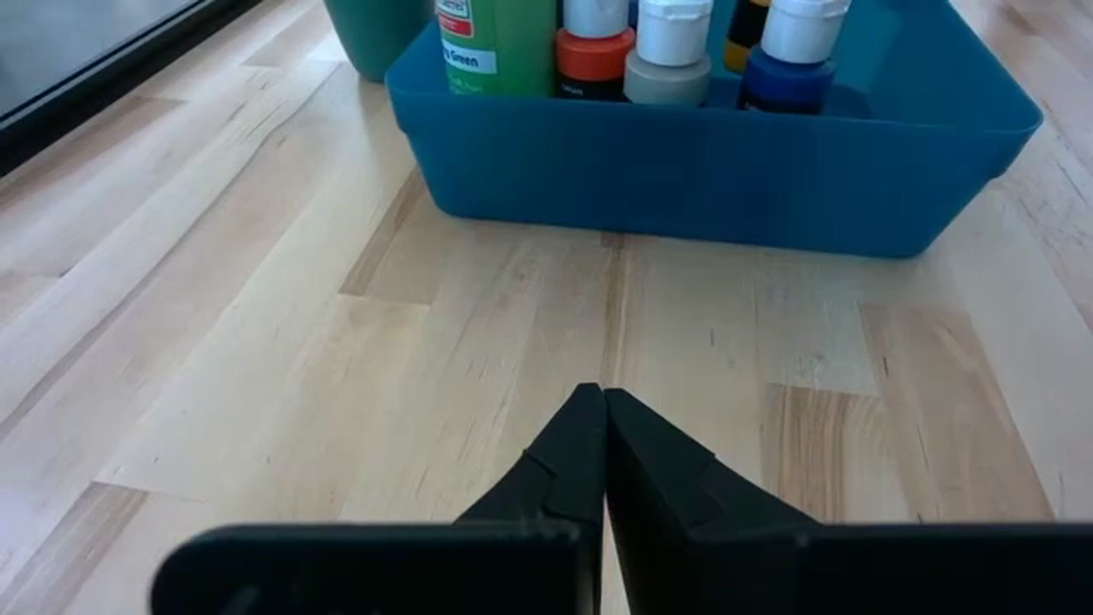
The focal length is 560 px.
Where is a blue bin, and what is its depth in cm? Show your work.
Location: (718, 163)
Opposite edges: (402, 128), (1037, 128)
Size in pixels = 1037 - 402 = 635 px
Real size ~ 23.7 cm
Depth = focal length * real size / size in pixels = 560 * 23.7 / 635 = 20.9 cm
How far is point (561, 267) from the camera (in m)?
0.250
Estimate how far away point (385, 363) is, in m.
0.217
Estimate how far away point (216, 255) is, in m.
0.261
